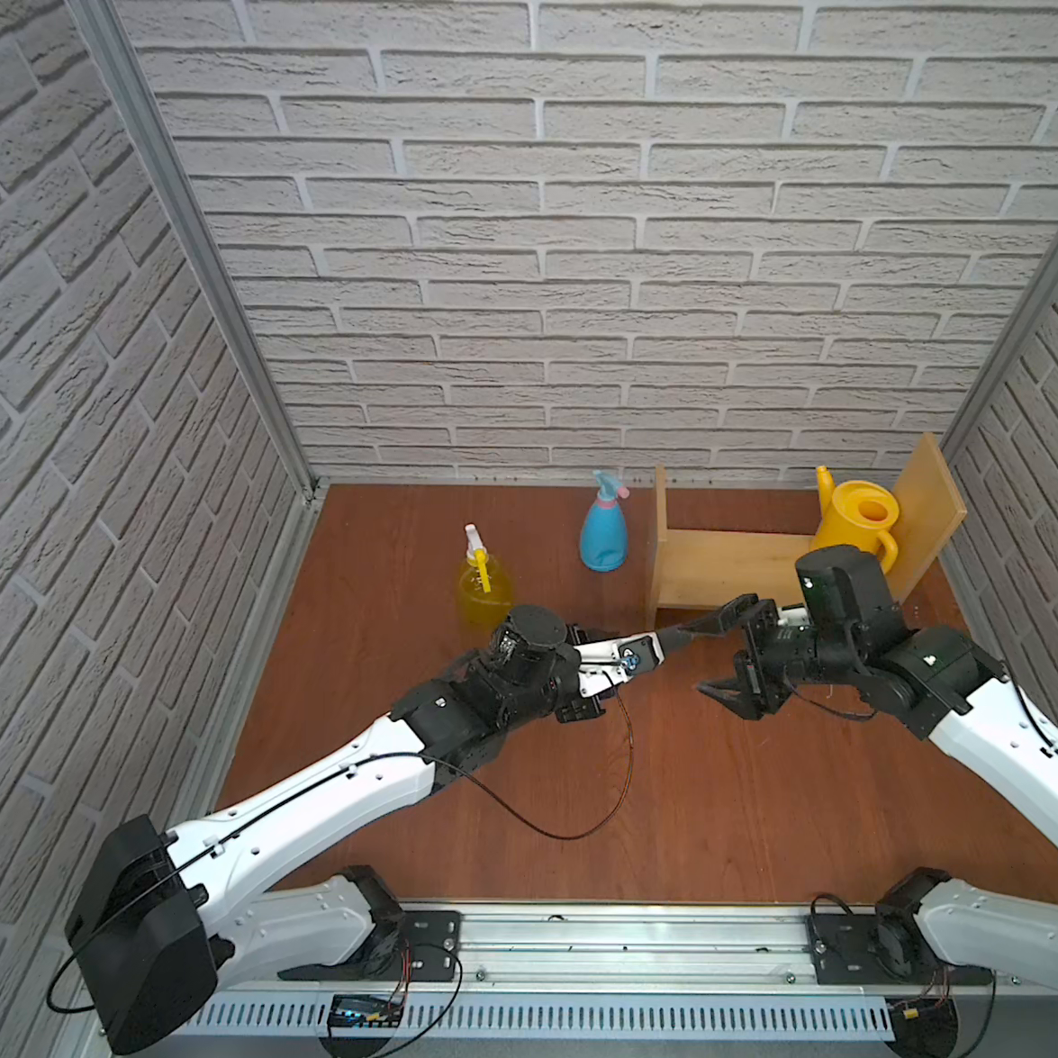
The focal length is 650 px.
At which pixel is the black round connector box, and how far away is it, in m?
(922, 1026), 0.711 m
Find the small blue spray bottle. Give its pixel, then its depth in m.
(602, 539), 1.054 m
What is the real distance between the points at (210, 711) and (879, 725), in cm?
98.3
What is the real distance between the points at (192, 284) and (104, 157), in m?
0.189
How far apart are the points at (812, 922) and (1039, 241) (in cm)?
95.5
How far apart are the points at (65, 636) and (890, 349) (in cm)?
117.5
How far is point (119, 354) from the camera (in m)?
0.763
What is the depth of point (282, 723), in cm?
92.7
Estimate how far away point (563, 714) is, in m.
0.699
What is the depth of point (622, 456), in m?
1.218
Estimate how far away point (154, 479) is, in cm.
82.8
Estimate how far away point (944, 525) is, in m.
0.821
